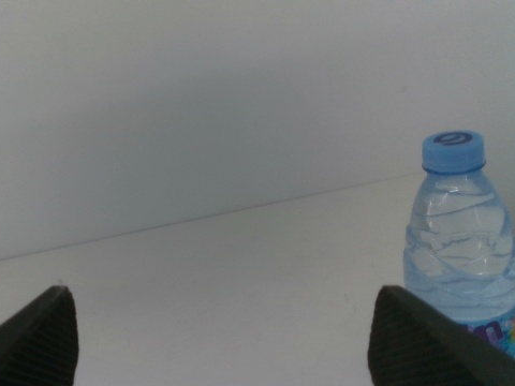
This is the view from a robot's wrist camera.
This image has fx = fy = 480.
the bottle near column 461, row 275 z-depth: 27.5 cm
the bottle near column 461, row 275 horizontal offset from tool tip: right by 14.3 cm
